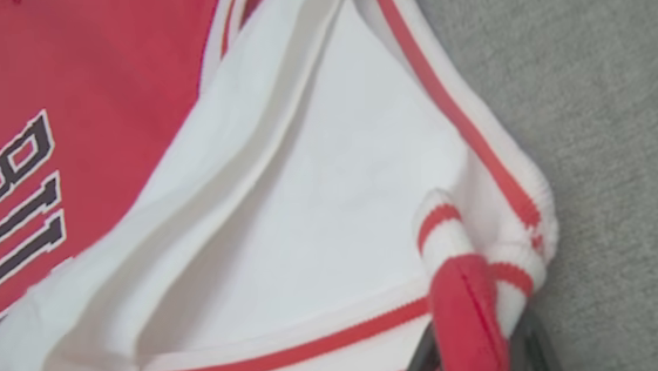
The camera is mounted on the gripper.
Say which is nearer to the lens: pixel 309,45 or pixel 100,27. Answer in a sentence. The nearer one is pixel 309,45.
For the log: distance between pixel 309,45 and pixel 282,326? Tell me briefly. ~66 mm
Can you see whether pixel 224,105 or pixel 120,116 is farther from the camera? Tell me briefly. Probably pixel 120,116.
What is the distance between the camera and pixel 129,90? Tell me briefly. 195 mm, roughly.
